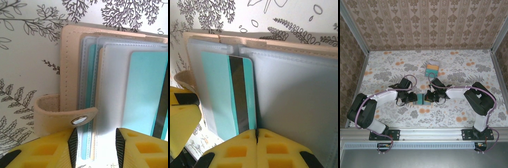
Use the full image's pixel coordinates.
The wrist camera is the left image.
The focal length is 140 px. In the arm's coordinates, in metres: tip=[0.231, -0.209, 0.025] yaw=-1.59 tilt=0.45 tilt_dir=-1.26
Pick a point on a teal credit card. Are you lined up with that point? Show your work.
Teal credit card: at (145, 94)
Where the gripper would land: (94, 131)
Error right in the picture ≈ 0.044 m
Error up in the picture ≈ 0.020 m
Picture right, in the arm's axes = (cos(yaw), sin(yaw)) = (cos(-1.59), sin(-1.59)) = (-0.019, -1.000)
Picture up, in the arm's axes = (-sin(yaw), cos(yaw)) = (1.000, -0.019)
Move = error right × picture right + error up × picture up = 0.044 × (-0.019, -1.000) + 0.020 × (1.000, -0.019) = (0.019, -0.044) m
Target = tip + move = (0.231, -0.209) + (0.019, -0.044) = (0.250, -0.253) m
Length of the move = √(0.019² + (-0.044)²) = 0.048 m
Lined up (within 0.02 m)? 0.048 ≥ 0.02, so no
